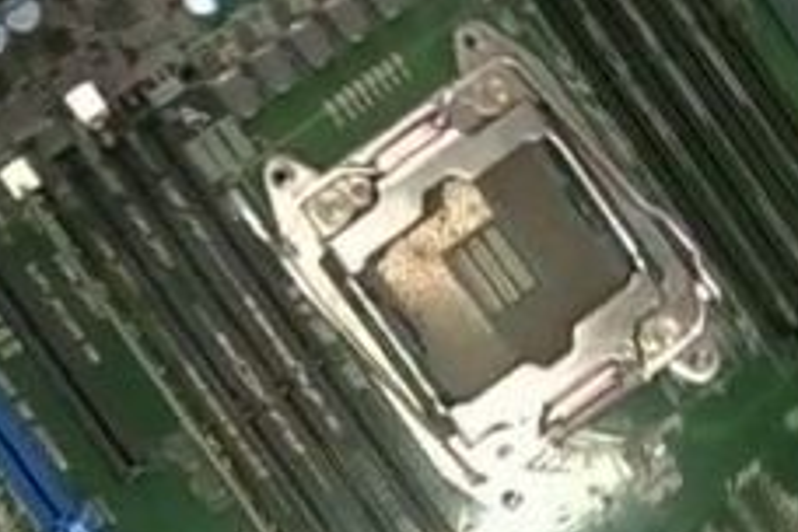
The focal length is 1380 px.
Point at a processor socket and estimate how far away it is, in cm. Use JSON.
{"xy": [481, 250], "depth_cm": 32.9}
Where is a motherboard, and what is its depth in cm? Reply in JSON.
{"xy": [330, 232], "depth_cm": 32.4}
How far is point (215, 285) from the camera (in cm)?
32.1
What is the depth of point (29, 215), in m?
0.33
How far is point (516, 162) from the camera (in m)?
0.33
